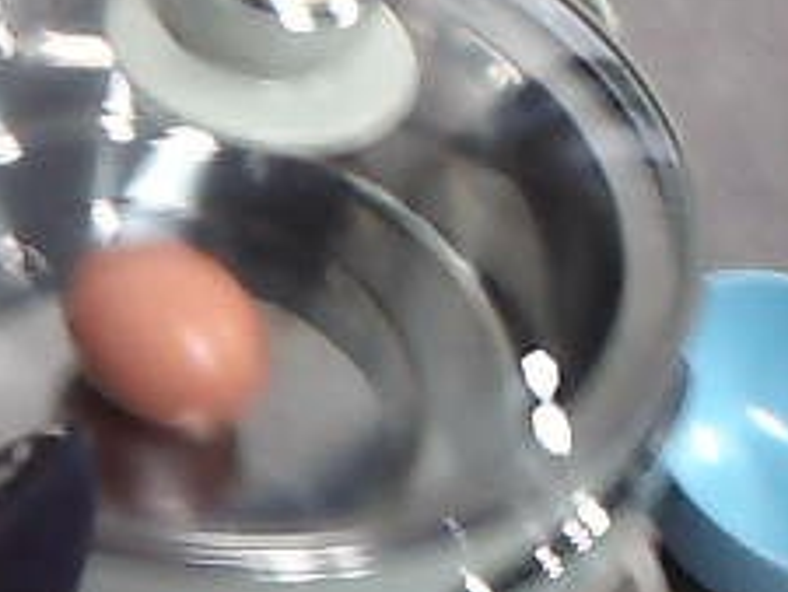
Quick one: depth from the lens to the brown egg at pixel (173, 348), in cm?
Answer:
Roughly 39.8 cm
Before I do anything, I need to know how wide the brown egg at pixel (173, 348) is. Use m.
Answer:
Roughly 0.054 m
